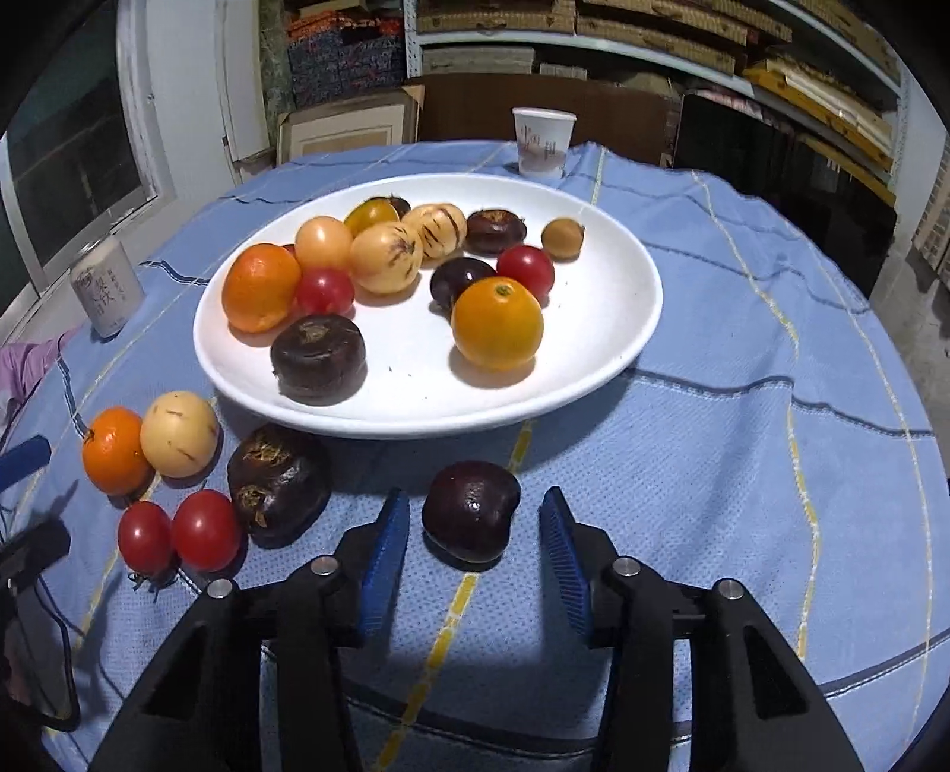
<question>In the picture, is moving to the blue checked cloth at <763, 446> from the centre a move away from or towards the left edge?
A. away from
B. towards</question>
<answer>A. away from</answer>
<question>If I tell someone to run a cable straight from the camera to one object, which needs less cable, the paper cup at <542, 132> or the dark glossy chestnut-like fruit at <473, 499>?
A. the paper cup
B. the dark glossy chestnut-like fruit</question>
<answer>B. the dark glossy chestnut-like fruit</answer>
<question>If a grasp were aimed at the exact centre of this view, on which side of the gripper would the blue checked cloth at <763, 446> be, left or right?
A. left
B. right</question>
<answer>B. right</answer>
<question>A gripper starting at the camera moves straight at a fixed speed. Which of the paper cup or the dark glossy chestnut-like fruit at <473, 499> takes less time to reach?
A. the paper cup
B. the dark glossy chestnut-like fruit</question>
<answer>B. the dark glossy chestnut-like fruit</answer>
